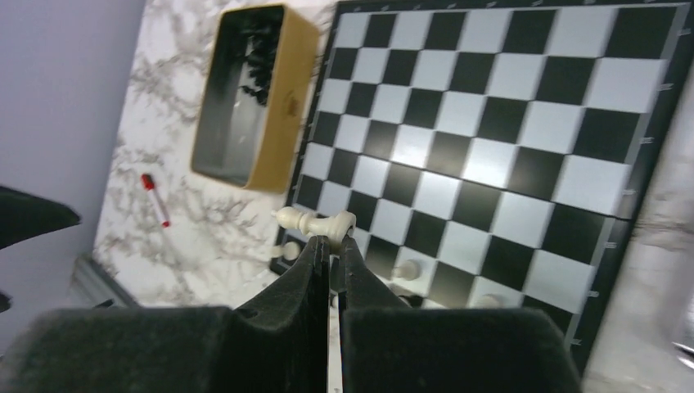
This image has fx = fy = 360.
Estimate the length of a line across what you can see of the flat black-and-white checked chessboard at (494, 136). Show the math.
Real span ~ 27.5 cm
Edge pixels: (320, 76), (645, 188)
Span in pixels = sqrt((645 - 320)**2 + (188 - 76)**2) = 344 px
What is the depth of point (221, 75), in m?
0.424
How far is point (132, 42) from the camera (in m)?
0.675
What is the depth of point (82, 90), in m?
0.635
